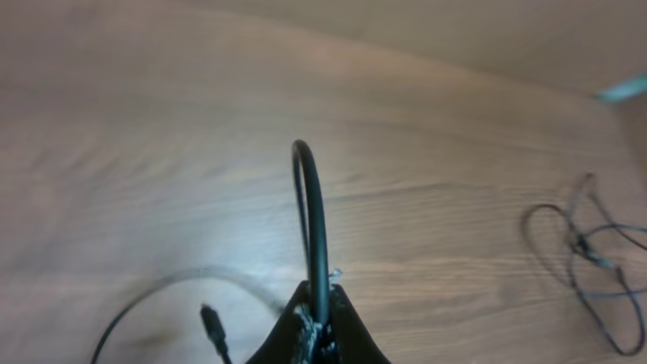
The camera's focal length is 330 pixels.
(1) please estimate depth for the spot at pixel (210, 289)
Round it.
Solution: Approximately 0.35 metres.
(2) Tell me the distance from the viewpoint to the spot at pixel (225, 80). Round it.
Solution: Approximately 0.44 metres.
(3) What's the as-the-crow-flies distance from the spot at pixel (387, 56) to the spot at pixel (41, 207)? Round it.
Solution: Approximately 0.52 metres.
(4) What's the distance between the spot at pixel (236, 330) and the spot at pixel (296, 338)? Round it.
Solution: Approximately 0.32 metres.
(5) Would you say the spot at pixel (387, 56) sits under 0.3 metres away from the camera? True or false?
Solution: False.
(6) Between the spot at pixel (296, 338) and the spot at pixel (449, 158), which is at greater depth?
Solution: The spot at pixel (449, 158).
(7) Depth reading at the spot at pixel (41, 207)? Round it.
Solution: Approximately 0.32 metres.
